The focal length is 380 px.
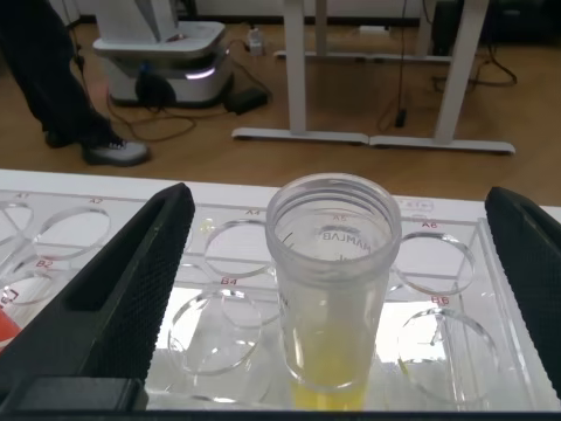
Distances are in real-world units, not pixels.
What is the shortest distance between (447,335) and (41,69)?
1.537 metres

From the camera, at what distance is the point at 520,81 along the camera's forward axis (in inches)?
76.73

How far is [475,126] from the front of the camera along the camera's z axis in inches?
64.46

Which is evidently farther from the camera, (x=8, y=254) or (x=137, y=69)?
(x=137, y=69)

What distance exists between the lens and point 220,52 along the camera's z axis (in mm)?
1965

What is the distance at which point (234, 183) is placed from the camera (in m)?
1.456

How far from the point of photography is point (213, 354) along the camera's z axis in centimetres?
15.1

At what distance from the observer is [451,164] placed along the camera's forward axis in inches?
57.15

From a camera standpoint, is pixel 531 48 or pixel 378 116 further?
pixel 531 48

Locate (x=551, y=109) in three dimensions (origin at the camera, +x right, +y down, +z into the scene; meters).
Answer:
(1.300, -0.487, 1.715)

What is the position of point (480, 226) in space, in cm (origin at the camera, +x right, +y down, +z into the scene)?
(8.1, 0.6, 14.7)

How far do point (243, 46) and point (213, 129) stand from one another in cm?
104.8

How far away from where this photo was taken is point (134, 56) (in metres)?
1.815

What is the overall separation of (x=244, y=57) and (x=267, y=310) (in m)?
2.438

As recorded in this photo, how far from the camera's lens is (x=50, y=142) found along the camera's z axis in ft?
5.588

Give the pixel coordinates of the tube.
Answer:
[332,291]

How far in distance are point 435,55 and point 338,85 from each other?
722 millimetres

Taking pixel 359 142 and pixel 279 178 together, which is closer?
pixel 279 178
